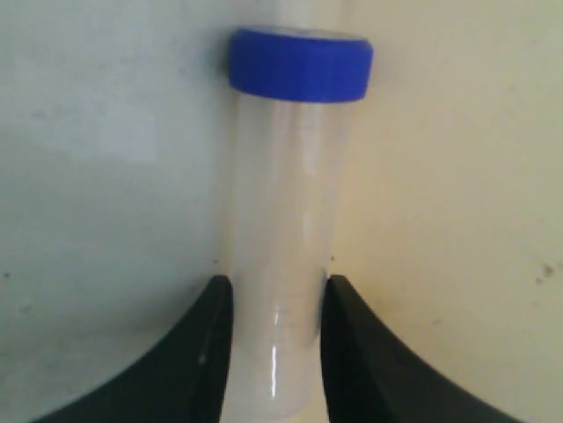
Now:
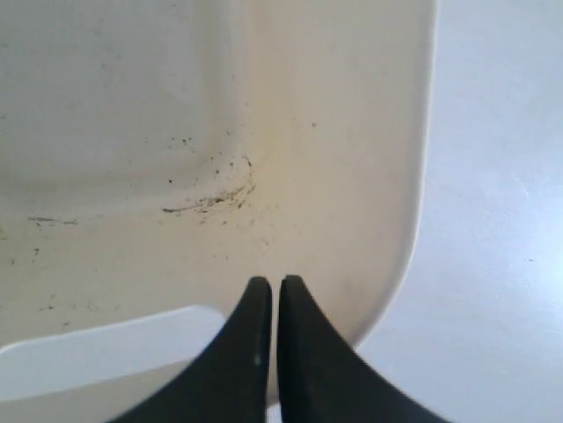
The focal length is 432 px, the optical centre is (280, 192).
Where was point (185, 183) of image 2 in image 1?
out of view
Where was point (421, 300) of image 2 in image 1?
out of view
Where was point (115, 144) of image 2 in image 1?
out of view
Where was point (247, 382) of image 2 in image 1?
on the gripper
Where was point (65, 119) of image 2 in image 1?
out of view
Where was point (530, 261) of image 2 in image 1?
out of view
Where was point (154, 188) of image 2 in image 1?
out of view
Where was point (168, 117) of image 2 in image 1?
out of view
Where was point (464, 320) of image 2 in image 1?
out of view
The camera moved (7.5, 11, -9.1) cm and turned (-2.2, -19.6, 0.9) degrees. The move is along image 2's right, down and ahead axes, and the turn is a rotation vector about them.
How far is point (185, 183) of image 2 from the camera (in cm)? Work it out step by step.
Match in image 1: out of view, so can't triangulate
Depth by eye: about 24.0 cm
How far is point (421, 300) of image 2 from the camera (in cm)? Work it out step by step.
Match in image 1: out of view, so can't triangulate
Depth by eye: about 32.2 cm
